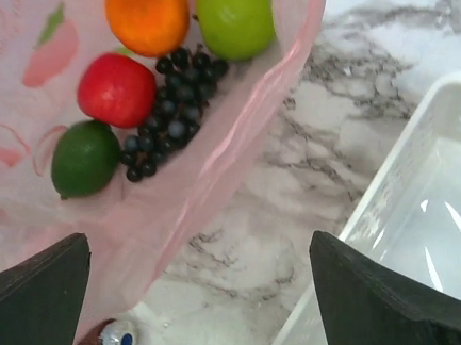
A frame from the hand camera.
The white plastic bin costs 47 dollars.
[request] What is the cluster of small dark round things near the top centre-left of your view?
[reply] A bunch of dark grapes
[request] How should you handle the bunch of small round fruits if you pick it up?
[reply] Grip it gently to avoid crushing it
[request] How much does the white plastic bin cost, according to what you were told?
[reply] 47 dollars
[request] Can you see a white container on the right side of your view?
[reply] Yes, there is a white container on the right.
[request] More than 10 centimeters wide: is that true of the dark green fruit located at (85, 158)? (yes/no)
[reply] no
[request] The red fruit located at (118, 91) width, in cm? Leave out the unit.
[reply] 6.9
